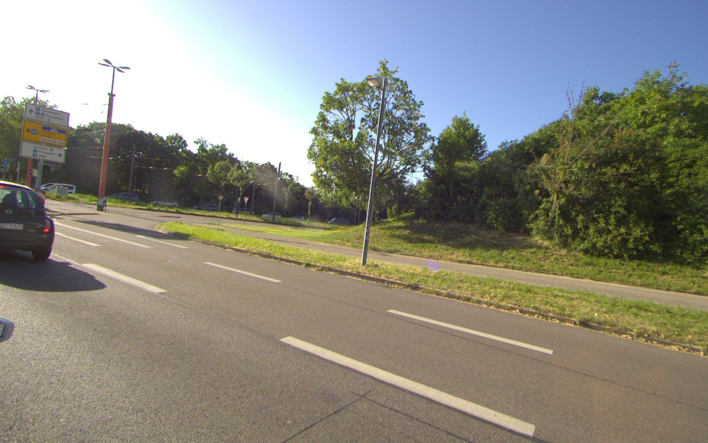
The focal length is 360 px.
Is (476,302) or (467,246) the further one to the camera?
(467,246)

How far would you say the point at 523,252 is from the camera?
17.1 metres

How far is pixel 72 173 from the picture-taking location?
6331 centimetres

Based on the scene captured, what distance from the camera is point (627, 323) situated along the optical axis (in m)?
7.76

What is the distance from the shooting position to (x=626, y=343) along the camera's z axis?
274 inches

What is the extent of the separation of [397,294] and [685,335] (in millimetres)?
5939

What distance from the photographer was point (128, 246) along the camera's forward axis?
39.3 ft

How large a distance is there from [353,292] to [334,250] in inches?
394

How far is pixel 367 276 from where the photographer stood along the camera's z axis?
11.1 meters

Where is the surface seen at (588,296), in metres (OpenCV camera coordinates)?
(6.18, 1.67, 9.67)

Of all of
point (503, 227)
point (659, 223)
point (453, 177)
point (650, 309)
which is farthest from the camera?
point (453, 177)

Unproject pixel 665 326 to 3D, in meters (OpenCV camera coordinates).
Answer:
(6.53, 1.91, 7.66)

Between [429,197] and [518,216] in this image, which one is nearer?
[518,216]

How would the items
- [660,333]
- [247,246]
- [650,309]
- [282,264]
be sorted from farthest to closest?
1. [247,246]
2. [282,264]
3. [650,309]
4. [660,333]

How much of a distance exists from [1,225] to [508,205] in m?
20.0

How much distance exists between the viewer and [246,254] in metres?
14.0

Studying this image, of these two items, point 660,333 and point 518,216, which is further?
point 518,216

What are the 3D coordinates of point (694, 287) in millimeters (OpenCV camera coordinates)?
(11709, 1873, 12574)

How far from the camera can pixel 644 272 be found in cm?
1414

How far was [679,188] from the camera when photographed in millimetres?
15077

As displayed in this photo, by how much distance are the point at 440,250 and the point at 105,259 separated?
47.1 ft

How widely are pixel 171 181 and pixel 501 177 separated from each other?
65.1m

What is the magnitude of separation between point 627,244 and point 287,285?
1514 centimetres
